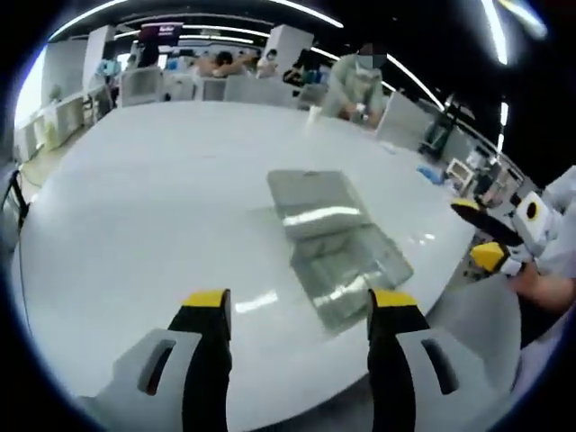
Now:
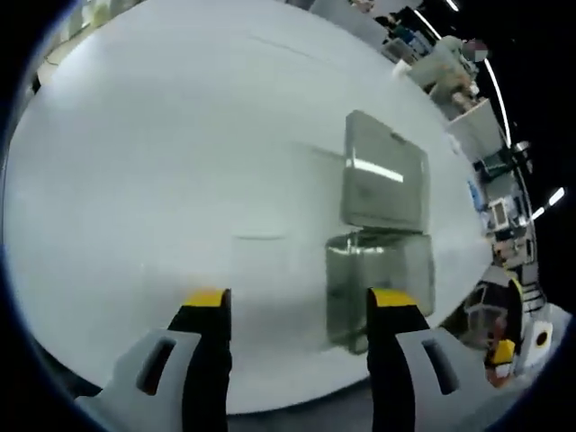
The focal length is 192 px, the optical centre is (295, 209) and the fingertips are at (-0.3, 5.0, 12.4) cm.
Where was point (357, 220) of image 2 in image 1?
[301, 235]
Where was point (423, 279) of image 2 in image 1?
[389, 254]
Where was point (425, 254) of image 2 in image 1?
[379, 236]
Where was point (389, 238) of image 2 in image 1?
[339, 237]
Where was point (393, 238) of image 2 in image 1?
[343, 236]
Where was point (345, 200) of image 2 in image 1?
[285, 227]
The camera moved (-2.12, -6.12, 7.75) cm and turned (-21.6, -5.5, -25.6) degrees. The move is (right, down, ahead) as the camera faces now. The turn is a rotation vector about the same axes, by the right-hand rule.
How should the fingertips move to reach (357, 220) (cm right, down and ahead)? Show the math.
Match in image 1: (301, 235)
Lens distortion: small
Corrected for the turn = (301, 235) rotated by (21.6, 5.5, 25.6) degrees = (324, 168)
Disparity in y = 168 − 220 = -52 px
Pixels from centre = 168 − 209 = -41 px
Depth = (focal length × move down − pixels from centre × move ahead) ÷ disparity = (192 × (-6.12) − (-41) × 7.75) ÷ (-52) = (-1175.04 − (-317.75)) ÷ (-52) = -857.29 ÷ (-52) = 16.5 cm
Right of the camera ≈ 5.6 cm
Down from the camera ≈ 1.0 cm
From the fingertips = (right, down, depth) − fingertips = (5.6, 1.0, 16.5) − (-0.3, 5.0, 12.4) = (5.9, -4.0, 4.1) cm
Is that point where the fingertips would close? no
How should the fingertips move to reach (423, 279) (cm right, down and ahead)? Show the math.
Match in image 1: (389, 254)
Lens distortion: too large to triangulate
Depth ≈ 21.5 cm
Right of the camera ≈ 18.2 cm
Down from the camera ≈ 9.9 cm
From the fingertips = (right, down, depth) − fingertips = (18.2, 9.9, 21.5) − (-0.3, 5.0, 12.4) = (18.5, 4.9, 9.1) cm
Is that point where the fingertips would close? no
